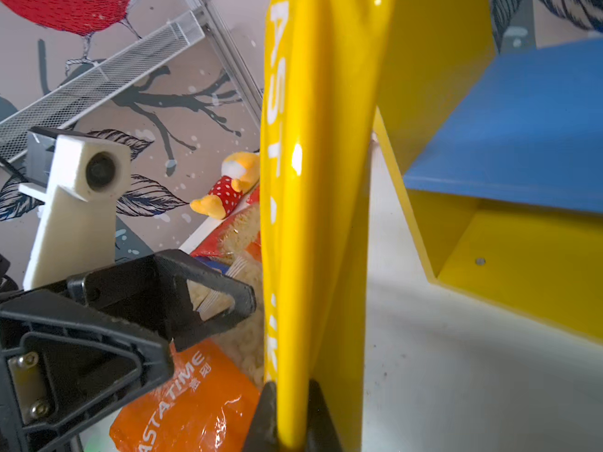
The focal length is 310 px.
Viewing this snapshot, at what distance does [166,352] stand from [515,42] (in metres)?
0.597

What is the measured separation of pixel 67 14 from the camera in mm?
583

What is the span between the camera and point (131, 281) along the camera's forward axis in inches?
7.68

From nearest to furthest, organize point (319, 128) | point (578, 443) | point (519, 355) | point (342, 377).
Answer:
point (319, 128) → point (342, 377) → point (578, 443) → point (519, 355)

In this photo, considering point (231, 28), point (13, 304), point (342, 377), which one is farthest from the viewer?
point (231, 28)

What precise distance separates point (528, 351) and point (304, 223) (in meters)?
0.299

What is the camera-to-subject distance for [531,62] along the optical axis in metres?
0.306

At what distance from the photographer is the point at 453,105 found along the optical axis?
1.005 feet

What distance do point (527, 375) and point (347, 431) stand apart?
0.806ft

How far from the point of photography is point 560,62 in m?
0.284

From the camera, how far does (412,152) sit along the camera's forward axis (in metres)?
0.278

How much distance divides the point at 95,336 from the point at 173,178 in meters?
0.692

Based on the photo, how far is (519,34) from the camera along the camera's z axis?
18.24 inches

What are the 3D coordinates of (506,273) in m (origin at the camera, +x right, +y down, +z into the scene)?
(0.202, 0.043, 0.314)

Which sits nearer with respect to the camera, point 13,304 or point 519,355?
point 13,304

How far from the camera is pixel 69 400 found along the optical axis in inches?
5.53

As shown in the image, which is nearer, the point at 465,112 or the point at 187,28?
the point at 465,112

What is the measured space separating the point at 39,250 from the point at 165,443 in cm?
23.7

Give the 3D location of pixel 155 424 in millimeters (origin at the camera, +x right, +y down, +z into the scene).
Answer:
(-153, 193, 323)

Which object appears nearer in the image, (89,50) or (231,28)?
(89,50)

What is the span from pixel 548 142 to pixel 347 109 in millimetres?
230

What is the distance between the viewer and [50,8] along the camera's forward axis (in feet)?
1.855

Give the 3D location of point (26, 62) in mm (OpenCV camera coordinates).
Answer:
(-511, -285, 552)
